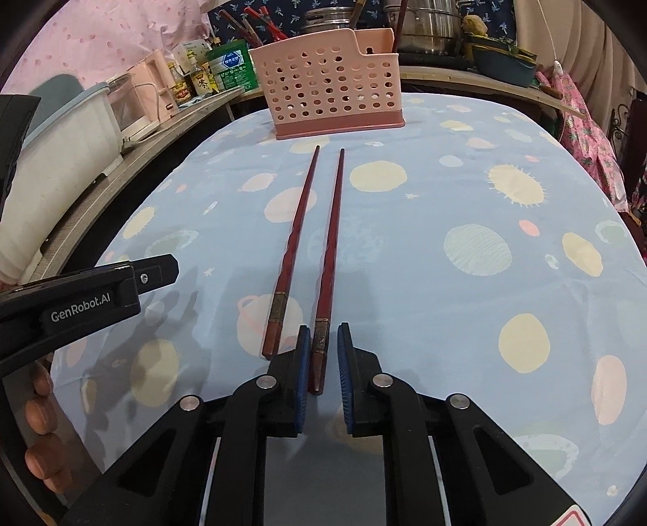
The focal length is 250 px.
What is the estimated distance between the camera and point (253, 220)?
209 mm

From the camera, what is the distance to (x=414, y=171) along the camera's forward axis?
20.9cm

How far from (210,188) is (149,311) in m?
0.168

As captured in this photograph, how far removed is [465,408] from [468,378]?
4.9 centimetres

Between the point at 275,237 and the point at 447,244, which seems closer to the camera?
the point at 447,244

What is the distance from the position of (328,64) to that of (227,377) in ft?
1.096

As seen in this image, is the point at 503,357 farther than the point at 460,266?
No

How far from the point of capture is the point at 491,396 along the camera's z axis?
0.090 metres

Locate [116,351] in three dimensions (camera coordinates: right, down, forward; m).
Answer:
(-0.178, 0.067, 0.150)

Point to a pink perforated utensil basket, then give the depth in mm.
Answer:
[327, 93], 261 mm

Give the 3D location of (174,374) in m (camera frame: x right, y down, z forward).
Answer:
(-0.098, 0.066, 0.132)

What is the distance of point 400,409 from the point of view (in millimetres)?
62

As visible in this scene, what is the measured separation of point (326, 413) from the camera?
0.106 metres

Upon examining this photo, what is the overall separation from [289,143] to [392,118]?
5.66 inches

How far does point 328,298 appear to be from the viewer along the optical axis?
0.142 metres

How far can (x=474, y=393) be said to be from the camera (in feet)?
0.309

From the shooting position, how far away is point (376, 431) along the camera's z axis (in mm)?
64

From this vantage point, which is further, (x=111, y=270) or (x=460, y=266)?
(x=460, y=266)
